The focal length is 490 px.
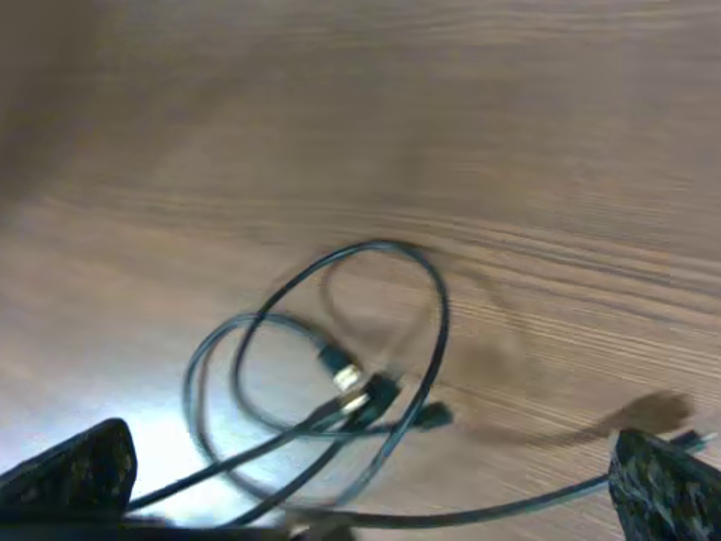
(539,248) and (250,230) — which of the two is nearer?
(539,248)

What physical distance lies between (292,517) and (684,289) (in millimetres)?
279

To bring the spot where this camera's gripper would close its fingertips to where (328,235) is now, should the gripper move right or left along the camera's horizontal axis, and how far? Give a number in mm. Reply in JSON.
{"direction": "left", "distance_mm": 27}

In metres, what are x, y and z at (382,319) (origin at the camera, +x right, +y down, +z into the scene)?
(0.015, 0.033, 0.330)

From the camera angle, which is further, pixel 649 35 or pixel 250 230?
pixel 250 230

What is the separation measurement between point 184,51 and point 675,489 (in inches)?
21.47

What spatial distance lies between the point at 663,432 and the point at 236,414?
0.916ft

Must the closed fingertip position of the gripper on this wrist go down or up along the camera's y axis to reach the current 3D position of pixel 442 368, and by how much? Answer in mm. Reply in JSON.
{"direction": "down", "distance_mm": 27}

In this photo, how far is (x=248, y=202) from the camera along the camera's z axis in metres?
0.410

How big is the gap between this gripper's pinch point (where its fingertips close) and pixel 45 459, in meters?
0.055

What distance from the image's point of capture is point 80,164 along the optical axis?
1.773 feet

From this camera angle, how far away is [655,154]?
0.271 metres

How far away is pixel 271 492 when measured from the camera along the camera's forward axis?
34.2cm

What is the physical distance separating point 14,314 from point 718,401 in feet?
2.069

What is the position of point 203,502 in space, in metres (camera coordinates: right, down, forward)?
(-0.117, 0.173, 0.367)

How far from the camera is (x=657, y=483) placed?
0.079 metres

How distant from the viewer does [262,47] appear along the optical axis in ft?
1.459

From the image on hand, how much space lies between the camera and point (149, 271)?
1.471 ft

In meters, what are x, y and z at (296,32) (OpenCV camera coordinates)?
(-0.056, -0.209, 0.428)

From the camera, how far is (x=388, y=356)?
0.321m

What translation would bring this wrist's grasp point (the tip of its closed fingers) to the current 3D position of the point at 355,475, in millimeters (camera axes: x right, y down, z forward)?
(-6, 98, 220)

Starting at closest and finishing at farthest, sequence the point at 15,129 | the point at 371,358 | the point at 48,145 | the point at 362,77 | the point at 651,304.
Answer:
the point at 651,304 < the point at 371,358 < the point at 362,77 < the point at 48,145 < the point at 15,129

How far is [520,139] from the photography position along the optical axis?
1.018ft

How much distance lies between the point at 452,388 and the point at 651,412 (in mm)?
107

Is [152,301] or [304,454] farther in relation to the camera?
[152,301]

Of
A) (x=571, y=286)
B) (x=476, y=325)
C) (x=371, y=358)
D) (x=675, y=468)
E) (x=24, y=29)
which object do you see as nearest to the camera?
(x=675, y=468)

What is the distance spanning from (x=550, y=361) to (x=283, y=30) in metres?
0.359
